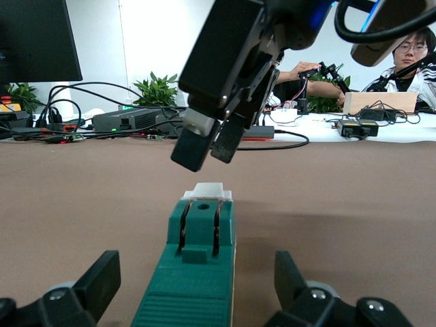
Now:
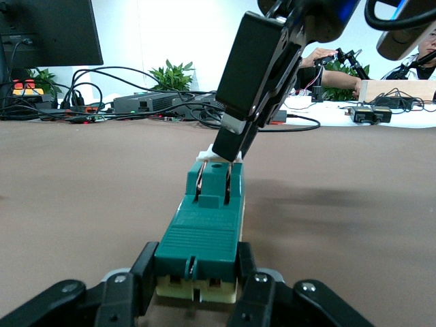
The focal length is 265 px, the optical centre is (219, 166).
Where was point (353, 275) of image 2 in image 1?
out of view
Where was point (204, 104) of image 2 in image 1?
hidden
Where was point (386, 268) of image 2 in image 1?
out of view
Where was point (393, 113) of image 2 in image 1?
[379, 126]
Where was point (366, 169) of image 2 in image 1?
[363, 193]
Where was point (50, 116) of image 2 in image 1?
[24, 135]
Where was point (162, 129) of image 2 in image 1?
[145, 148]
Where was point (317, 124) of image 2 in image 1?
[306, 140]
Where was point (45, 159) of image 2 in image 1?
[11, 189]
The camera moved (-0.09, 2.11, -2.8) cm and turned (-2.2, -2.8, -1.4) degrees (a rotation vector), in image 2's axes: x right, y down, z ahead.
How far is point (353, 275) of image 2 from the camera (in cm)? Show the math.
Match in image 1: out of view, so can't triangulate
Depth ≈ 16.7 cm
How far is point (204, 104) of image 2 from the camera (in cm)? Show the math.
Match in image 1: hidden, so can't triangulate
Depth ≈ 68.7 cm
